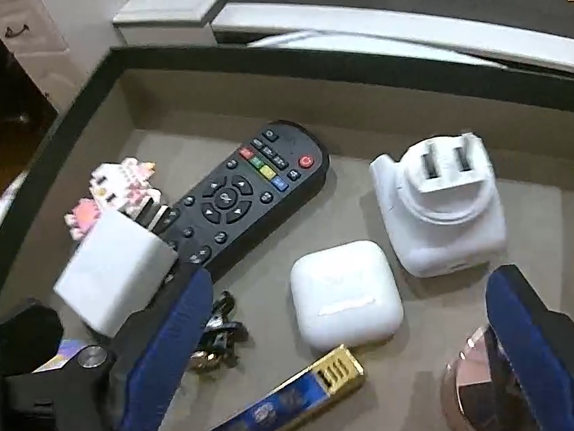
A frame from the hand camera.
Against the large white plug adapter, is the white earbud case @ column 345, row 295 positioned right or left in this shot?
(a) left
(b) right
a
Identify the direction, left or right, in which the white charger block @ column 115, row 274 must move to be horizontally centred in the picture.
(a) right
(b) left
a
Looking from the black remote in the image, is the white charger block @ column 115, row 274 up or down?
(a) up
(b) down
b
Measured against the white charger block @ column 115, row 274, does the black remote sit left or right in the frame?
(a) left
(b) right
b
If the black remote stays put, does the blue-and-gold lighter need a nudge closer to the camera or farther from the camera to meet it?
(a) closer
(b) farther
b
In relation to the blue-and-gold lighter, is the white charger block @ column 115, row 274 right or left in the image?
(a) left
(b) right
a
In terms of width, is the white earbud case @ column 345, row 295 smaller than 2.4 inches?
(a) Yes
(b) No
a
